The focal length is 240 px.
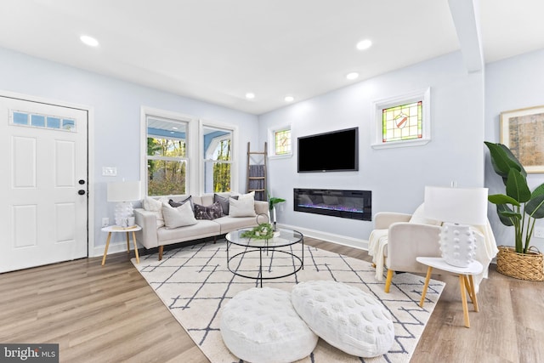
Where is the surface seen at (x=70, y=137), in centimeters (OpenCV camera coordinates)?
(-268, -59, 316)

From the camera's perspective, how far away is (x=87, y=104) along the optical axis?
10.9 ft

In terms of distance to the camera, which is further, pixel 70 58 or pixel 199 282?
pixel 70 58

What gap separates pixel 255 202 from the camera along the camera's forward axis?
4.43m

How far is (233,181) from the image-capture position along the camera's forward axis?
5.12m

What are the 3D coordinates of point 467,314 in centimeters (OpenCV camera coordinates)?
(141, 96, 172)

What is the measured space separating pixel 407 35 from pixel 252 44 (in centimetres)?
168

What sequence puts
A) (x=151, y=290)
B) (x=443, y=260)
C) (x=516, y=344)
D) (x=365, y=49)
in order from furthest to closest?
(x=365, y=49) > (x=151, y=290) > (x=443, y=260) > (x=516, y=344)

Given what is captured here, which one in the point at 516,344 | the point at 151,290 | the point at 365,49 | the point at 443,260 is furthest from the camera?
the point at 365,49

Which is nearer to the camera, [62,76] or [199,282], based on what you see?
[199,282]

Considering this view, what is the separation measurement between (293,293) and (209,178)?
11.4 ft

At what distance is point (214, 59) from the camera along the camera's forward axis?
3043mm

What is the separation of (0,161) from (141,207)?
1598 millimetres

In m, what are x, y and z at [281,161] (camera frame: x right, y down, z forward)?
(0.21, -0.43, 5.02)

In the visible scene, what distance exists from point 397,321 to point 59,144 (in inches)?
165

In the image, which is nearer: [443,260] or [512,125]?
[443,260]

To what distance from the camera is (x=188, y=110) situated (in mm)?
4355

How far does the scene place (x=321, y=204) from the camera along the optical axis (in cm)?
429

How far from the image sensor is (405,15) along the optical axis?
2.25 meters

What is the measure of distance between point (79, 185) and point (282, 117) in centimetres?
361

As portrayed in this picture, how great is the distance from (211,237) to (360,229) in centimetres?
255

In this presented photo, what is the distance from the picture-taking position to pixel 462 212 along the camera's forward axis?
5.67ft

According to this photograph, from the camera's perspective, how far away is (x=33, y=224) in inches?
115
